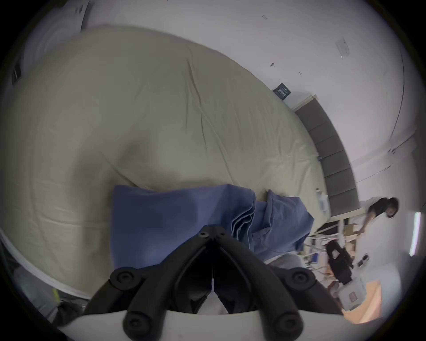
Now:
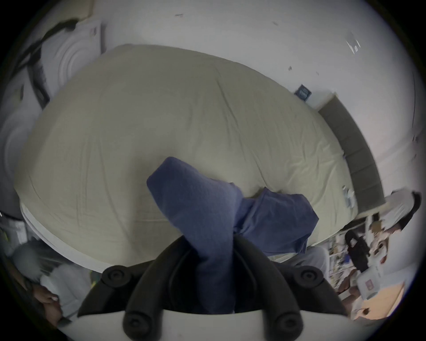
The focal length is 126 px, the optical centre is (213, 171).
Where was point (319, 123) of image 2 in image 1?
[294, 123]
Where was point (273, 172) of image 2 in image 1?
[245, 165]
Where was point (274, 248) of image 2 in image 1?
hidden
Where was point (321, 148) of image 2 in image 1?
[295, 147]
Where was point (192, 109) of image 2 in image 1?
[150, 75]
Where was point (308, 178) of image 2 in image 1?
[283, 177]
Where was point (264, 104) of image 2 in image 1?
[241, 89]
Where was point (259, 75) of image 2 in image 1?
[240, 64]
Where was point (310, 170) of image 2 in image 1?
[285, 168]
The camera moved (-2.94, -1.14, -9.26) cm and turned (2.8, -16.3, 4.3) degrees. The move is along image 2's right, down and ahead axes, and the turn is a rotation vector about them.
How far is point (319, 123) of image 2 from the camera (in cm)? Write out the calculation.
In image 1: (294, 123)
Lens distortion: too large to triangulate
Estimated depth ≈ 63.7 cm
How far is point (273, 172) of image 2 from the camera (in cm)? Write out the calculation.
In image 1: (245, 165)
Lens distortion: too large to triangulate
Estimated depth ≈ 33.7 cm
